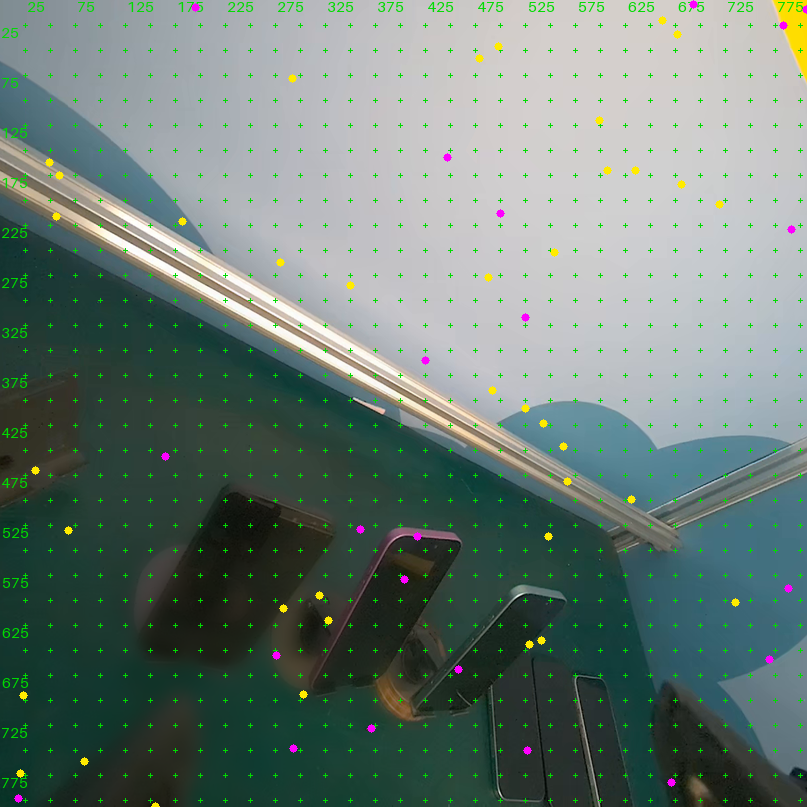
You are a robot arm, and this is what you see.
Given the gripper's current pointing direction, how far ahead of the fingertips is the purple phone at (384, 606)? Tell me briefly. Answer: 18.4 centimetres or so.
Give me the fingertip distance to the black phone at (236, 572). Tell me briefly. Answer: Roughly 21.0 centimetres.
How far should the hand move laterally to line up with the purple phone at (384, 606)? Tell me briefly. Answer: It comes to 2.5 centimetres to the left.
